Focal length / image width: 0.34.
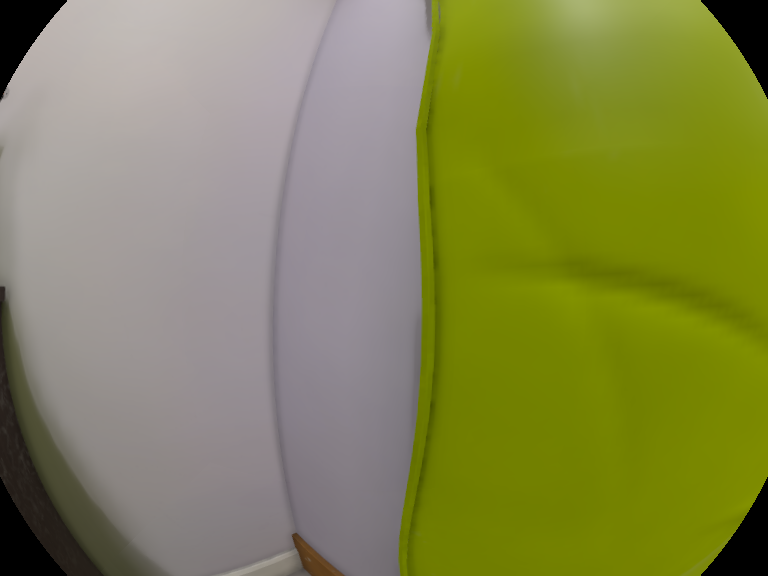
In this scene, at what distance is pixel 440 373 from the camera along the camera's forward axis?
13.0cm

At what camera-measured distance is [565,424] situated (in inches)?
3.34

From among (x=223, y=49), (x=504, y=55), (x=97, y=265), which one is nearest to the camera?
(x=504, y=55)

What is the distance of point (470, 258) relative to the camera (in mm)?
124

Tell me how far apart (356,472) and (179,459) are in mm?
307

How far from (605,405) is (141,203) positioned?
1.719 ft

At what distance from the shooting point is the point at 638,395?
6.4 centimetres

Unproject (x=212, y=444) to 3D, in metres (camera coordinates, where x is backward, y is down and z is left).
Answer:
(-0.316, 0.268, 0.294)

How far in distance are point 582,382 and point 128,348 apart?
48.3 cm

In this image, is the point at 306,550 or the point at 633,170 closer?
the point at 633,170

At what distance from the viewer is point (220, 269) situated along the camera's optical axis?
0.361m

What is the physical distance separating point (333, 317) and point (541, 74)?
315mm

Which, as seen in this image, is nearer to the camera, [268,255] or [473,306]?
[473,306]

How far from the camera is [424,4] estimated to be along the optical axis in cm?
24.6

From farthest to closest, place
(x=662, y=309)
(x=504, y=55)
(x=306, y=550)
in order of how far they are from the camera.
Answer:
(x=306, y=550)
(x=504, y=55)
(x=662, y=309)

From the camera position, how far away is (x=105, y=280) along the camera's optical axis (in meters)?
0.211

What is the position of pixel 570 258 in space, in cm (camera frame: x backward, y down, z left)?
(-9.2, -1.3, -8.1)

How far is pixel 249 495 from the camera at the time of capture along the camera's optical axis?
0.343m

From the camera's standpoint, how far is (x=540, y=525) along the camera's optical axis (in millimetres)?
78

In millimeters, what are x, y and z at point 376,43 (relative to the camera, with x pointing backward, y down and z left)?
(-313, -437, 13)

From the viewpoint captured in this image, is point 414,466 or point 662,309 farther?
point 414,466

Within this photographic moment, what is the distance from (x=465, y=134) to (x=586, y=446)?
0.177m

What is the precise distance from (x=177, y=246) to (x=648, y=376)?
50.1 centimetres
